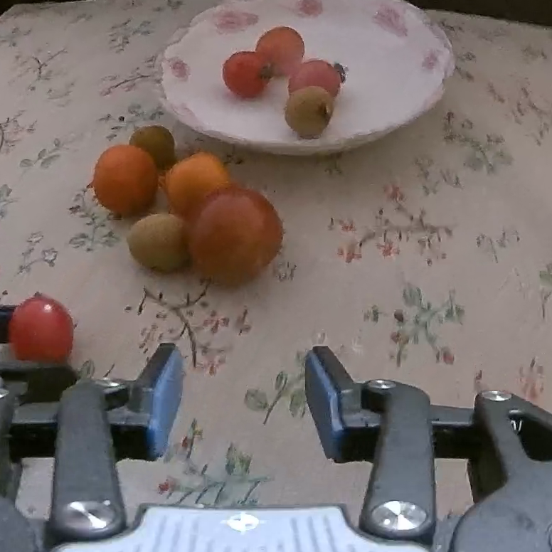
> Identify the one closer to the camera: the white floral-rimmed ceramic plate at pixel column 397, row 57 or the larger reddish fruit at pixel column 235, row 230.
the larger reddish fruit
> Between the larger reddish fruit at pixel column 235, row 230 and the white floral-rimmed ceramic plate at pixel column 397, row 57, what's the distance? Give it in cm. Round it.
18 cm
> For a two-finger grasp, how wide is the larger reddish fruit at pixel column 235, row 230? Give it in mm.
39 mm
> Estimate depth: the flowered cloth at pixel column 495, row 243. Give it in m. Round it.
0.23 m
